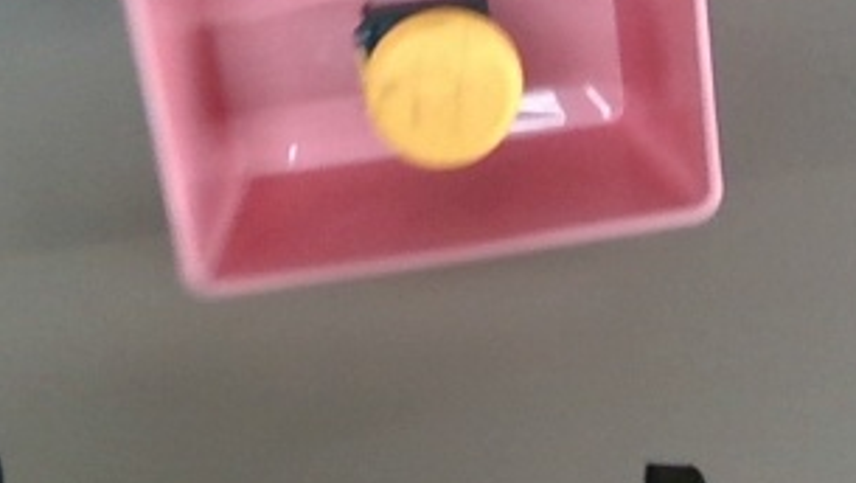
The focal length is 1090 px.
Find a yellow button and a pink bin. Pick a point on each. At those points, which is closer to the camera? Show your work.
Yellow button: pixel (436, 91), depth ≈ 26.8 cm
Pink bin: pixel (203, 178), depth ≈ 30.7 cm
Comparison: 26.8 < 30.7
Answer: yellow button
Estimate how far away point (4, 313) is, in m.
0.361
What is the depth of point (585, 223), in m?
0.295
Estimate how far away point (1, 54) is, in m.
0.341
